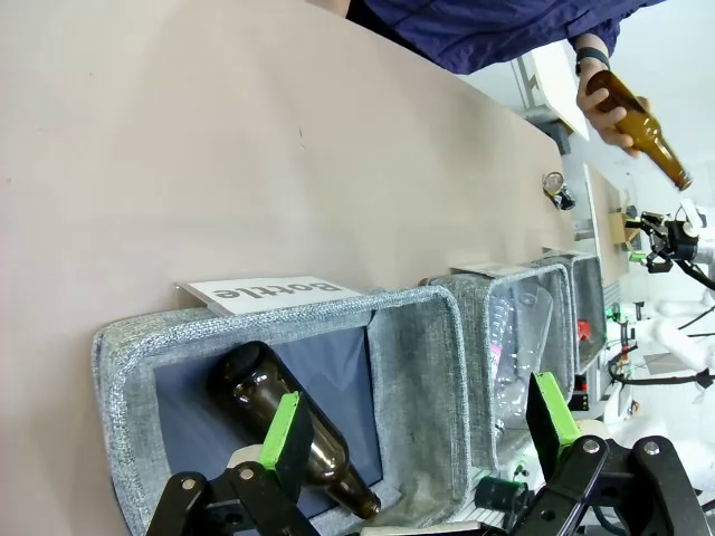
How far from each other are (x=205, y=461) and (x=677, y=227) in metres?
0.896

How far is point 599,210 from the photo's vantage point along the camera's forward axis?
1.797 meters

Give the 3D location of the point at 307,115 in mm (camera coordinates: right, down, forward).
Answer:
(-55, -163, 353)

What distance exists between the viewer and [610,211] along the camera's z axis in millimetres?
2038

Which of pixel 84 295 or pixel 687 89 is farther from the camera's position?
pixel 687 89

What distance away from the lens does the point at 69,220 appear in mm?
206

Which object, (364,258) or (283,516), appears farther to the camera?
(364,258)

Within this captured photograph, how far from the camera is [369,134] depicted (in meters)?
0.415

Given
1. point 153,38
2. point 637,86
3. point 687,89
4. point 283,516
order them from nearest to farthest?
point 283,516 < point 153,38 < point 687,89 < point 637,86

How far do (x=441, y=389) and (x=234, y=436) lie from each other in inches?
7.48

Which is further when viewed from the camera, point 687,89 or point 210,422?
point 687,89

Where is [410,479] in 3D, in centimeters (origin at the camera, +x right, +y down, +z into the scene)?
(4.6, 19.8, 38.4)

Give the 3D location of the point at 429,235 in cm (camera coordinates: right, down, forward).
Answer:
(7.7, -6.5, 47.9)

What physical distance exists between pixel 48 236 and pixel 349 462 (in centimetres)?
27.3

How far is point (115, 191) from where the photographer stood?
0.229 metres

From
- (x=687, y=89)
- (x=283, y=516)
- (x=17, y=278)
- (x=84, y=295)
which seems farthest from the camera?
(x=687, y=89)

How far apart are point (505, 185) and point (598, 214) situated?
1.449m

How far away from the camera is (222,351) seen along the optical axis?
10.78 inches

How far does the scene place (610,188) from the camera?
2.105 metres

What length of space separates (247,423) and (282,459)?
0.160 metres

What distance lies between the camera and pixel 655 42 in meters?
2.395

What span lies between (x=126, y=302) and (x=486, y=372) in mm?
325

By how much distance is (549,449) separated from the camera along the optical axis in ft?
0.344
